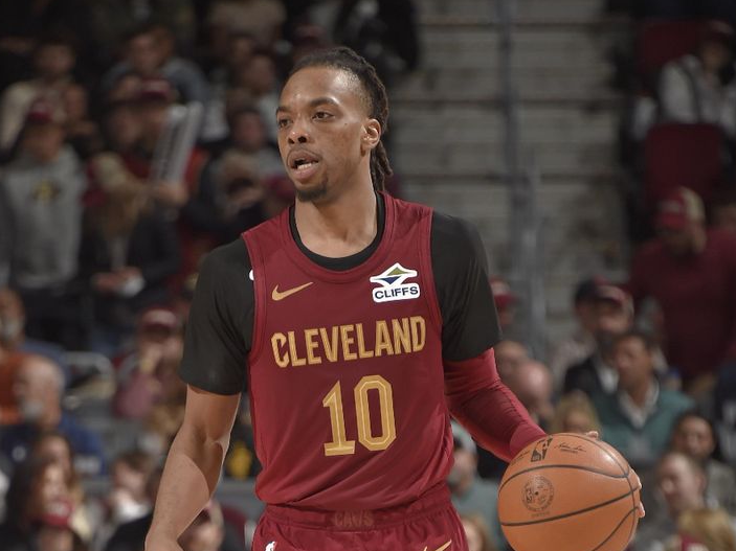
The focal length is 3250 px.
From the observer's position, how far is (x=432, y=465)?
785 cm

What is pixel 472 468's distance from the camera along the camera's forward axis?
1543 cm

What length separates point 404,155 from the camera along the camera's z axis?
23.7 meters

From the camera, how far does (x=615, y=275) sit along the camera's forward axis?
22254mm

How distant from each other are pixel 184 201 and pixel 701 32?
170 inches

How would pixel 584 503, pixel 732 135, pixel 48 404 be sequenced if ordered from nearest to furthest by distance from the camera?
pixel 584 503, pixel 48 404, pixel 732 135

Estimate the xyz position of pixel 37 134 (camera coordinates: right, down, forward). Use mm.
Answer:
(-2063, -881, 20264)

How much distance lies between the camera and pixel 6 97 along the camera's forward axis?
22.3 meters

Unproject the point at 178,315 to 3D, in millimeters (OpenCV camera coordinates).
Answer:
(-1094, 230, 18762)

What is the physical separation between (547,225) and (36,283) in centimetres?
414

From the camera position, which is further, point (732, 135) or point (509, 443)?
point (732, 135)

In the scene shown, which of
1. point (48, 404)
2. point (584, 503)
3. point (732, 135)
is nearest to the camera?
point (584, 503)

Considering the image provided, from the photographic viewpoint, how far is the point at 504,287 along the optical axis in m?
17.9

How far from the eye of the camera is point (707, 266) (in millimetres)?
18990

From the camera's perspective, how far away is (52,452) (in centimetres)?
1564

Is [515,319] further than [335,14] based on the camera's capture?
No

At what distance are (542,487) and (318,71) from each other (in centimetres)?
114

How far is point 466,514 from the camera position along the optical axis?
1451 centimetres

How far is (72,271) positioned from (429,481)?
12.4 m

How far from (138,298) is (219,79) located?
3916mm

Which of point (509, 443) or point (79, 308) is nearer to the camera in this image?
point (509, 443)

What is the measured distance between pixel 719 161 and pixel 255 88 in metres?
3.15

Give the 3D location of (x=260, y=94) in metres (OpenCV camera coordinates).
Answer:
(-0.72, -1.20, 21.63)
